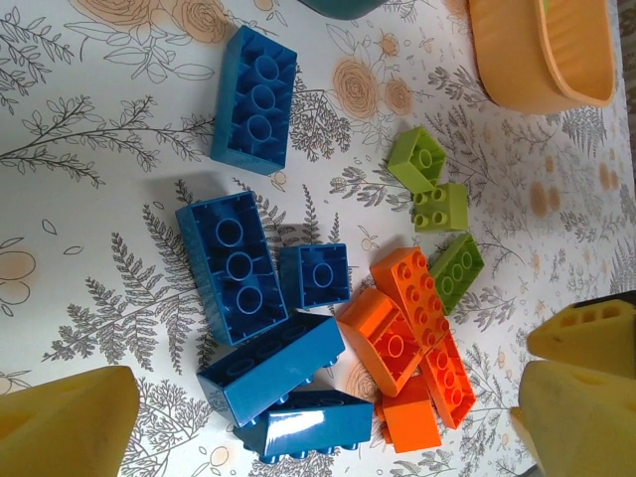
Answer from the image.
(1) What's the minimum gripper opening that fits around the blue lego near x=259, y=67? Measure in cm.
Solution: 3.6
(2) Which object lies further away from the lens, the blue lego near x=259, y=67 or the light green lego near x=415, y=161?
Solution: light green lego
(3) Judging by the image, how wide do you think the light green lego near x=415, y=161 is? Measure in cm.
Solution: 3.9
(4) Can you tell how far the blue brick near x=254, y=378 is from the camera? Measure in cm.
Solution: 16.4
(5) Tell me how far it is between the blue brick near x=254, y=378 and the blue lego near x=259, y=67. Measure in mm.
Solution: 149
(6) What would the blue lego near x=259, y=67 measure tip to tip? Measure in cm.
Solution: 6.8
